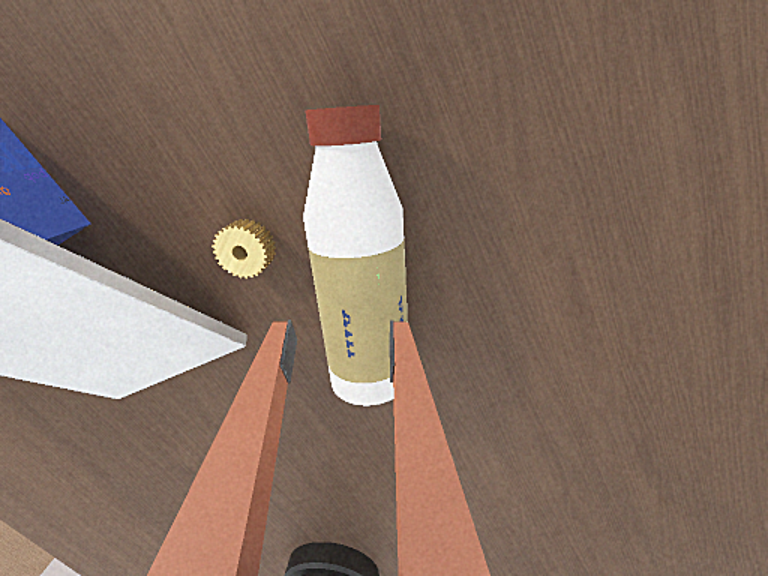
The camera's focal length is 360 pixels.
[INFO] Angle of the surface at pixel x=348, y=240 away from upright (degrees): 86
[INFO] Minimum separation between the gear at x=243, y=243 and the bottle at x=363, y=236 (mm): 29
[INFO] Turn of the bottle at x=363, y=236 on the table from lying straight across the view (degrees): 86
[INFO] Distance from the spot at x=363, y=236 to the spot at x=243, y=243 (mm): 77
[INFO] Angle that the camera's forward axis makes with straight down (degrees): 28
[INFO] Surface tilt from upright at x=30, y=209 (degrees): 0
